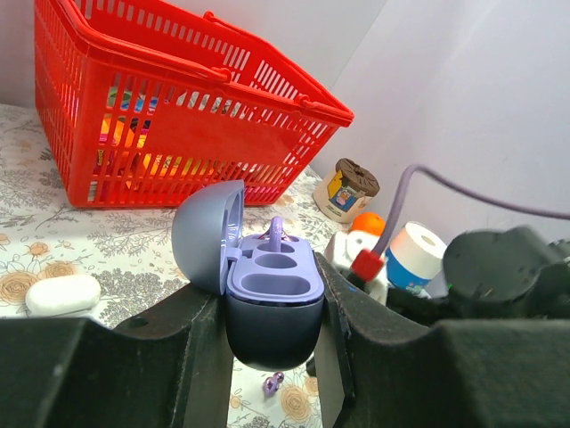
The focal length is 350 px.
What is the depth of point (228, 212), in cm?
10.0
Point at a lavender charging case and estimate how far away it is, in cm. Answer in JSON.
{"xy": [265, 276], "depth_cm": 9.9}
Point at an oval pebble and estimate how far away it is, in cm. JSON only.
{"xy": [72, 293], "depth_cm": 35.2}
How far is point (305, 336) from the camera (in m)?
0.09
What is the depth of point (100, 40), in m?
0.31
